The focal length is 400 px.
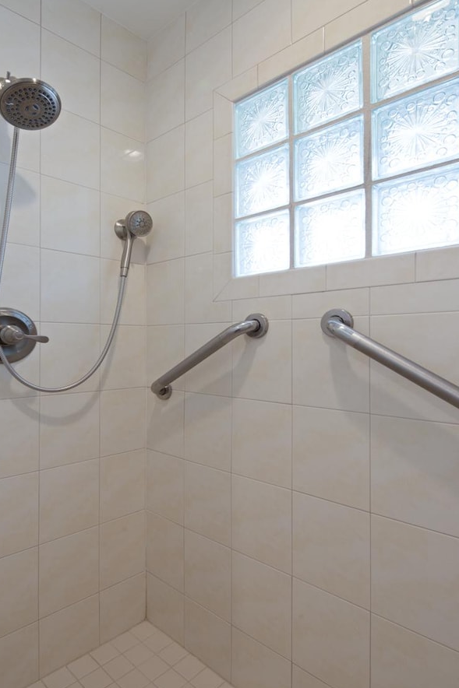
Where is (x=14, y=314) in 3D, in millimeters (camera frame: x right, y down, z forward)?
(-624, -88, 1146)

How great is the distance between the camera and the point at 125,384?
1431 mm

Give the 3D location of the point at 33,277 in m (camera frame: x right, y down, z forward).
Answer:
(-0.60, -0.20, 1.20)

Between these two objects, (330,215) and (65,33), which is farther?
(65,33)

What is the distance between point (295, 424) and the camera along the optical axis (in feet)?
3.44

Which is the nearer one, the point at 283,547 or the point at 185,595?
the point at 283,547

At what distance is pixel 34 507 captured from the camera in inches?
47.5

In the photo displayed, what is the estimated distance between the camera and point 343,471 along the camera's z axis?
961 mm

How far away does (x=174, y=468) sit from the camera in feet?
4.49

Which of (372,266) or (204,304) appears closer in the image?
(372,266)

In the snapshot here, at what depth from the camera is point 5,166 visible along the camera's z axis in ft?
3.72

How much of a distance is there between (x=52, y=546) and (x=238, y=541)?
58cm

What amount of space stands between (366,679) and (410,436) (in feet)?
1.90

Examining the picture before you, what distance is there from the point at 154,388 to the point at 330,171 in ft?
2.75

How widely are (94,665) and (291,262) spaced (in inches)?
54.6

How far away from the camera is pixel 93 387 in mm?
1348

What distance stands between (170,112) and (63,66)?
36 cm

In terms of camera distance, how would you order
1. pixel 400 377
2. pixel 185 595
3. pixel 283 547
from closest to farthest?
1. pixel 400 377
2. pixel 283 547
3. pixel 185 595

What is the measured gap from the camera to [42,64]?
3.96 ft

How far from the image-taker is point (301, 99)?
106 centimetres

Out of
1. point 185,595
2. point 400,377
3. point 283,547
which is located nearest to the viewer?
point 400,377

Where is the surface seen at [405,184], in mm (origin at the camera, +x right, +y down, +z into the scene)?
(399, -363, 890)

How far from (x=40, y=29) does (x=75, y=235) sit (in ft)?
2.05
